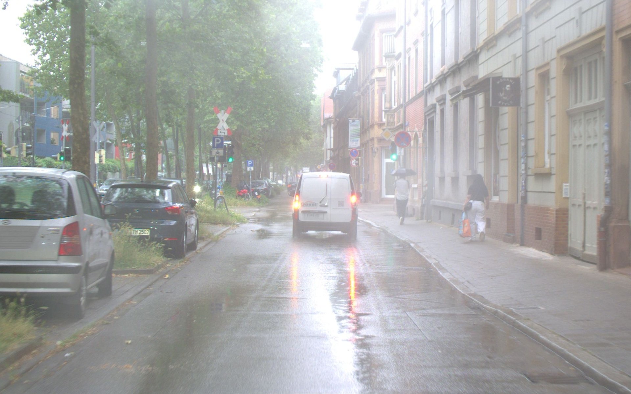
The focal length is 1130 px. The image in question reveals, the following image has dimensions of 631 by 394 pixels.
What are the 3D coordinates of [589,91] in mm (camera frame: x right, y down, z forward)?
(4823, -1764, 19700)

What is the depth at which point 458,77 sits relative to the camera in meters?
35.1

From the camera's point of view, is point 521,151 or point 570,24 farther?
point 521,151

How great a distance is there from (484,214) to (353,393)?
61.0 ft

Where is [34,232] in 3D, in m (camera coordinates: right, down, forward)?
(-2.81, 0.40, 11.36)

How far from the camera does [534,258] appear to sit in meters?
20.4

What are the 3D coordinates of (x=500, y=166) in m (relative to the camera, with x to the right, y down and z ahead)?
(4.67, -0.65, 28.08)

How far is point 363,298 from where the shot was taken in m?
29.5

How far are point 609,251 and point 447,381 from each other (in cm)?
899

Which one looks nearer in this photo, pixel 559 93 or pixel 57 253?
pixel 57 253

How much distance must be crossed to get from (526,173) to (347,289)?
22.1 ft

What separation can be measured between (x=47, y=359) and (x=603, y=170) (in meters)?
11.9

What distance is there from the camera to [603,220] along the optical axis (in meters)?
18.7

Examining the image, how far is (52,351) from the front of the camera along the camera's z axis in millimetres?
9456

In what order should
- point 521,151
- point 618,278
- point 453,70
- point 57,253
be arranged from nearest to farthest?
point 57,253 < point 618,278 < point 521,151 < point 453,70

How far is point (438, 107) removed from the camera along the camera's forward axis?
39.2 meters

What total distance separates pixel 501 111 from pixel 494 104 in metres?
0.41

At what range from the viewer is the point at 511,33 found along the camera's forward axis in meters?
25.8

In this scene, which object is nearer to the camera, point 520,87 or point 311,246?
point 520,87

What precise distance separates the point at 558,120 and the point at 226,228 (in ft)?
45.5

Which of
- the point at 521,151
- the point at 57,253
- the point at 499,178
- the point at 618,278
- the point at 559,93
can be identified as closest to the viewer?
the point at 57,253

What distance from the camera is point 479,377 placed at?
879cm

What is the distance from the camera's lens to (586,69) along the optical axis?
2005 cm
